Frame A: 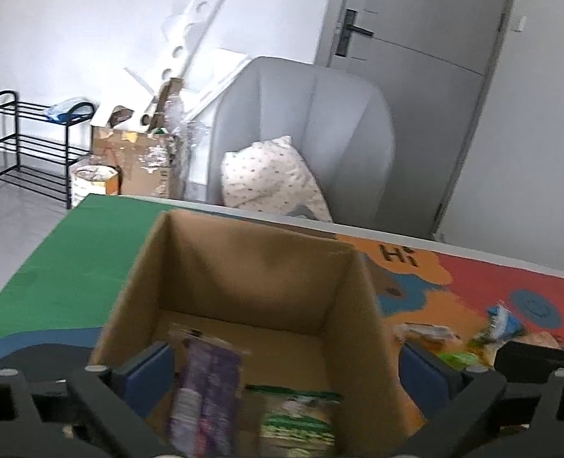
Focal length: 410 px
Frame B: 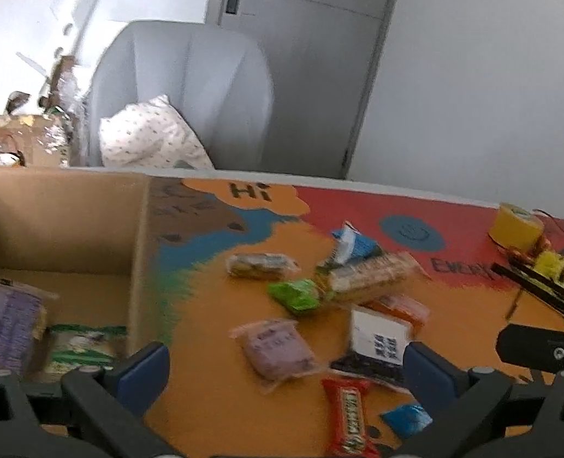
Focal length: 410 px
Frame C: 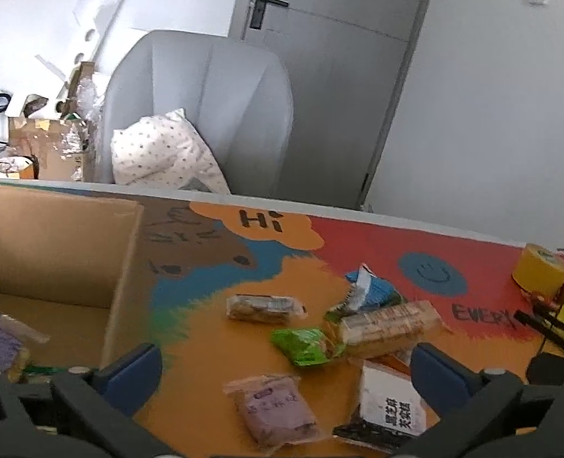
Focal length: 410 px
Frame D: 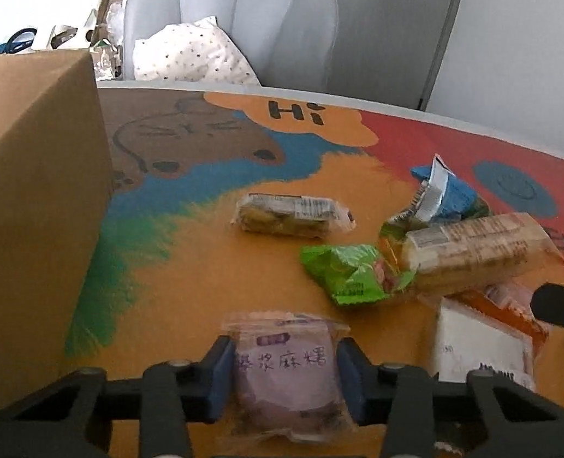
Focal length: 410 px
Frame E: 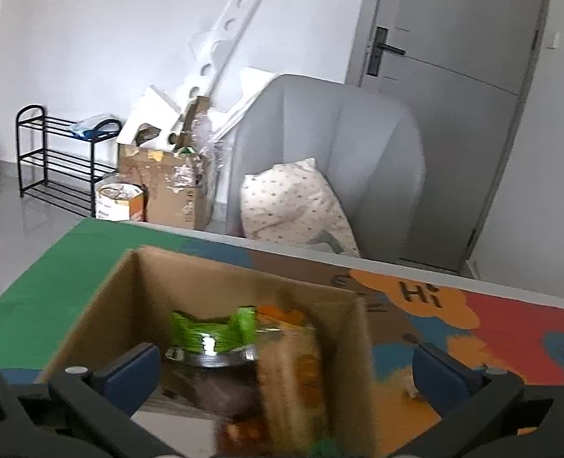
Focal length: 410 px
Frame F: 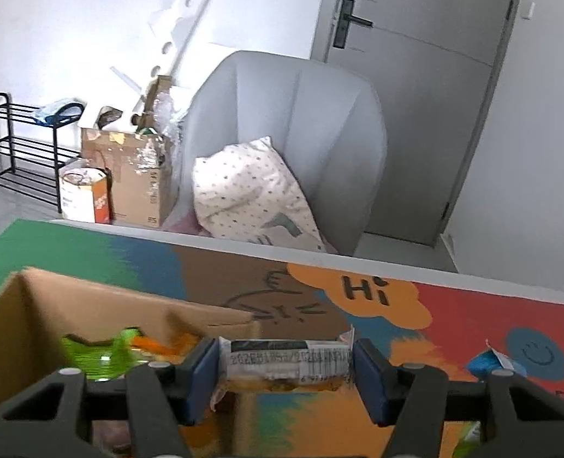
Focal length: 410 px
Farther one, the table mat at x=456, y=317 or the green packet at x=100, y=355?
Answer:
The table mat
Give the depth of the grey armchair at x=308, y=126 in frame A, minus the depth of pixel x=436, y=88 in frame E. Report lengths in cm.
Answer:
-64.3 cm
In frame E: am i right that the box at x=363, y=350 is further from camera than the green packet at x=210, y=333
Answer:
No
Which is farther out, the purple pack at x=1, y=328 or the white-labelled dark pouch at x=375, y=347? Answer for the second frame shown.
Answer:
The white-labelled dark pouch
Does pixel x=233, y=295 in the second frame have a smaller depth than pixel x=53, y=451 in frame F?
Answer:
No
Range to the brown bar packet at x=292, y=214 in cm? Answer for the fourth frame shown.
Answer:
Around 22.2 cm
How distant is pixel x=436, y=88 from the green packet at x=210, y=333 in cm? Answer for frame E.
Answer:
Around 179.9 cm
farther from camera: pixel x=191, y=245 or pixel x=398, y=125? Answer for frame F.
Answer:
Pixel x=398, y=125
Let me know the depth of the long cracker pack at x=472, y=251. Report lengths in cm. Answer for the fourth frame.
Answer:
Around 19.3 cm
